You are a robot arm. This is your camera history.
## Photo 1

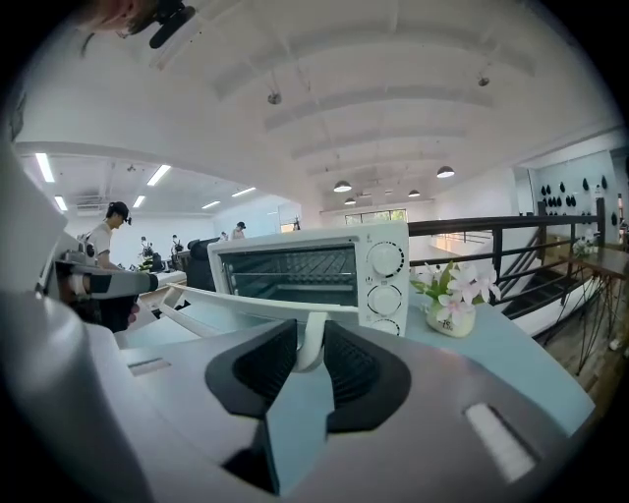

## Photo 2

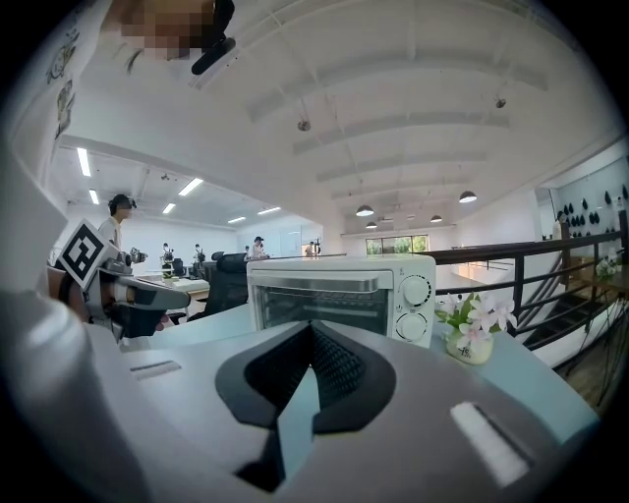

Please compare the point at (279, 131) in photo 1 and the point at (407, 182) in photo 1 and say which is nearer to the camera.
point at (279, 131) in photo 1
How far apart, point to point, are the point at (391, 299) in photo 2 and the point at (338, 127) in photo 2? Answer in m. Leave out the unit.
3.6
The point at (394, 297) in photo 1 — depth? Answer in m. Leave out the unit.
0.2
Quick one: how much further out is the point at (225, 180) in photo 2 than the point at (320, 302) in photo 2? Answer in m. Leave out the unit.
1.4
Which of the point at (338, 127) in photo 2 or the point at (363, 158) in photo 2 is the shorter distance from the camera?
point at (338, 127) in photo 2
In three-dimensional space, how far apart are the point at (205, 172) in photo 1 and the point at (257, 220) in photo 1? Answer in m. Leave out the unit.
3.5
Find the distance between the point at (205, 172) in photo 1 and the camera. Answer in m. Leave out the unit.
1.9
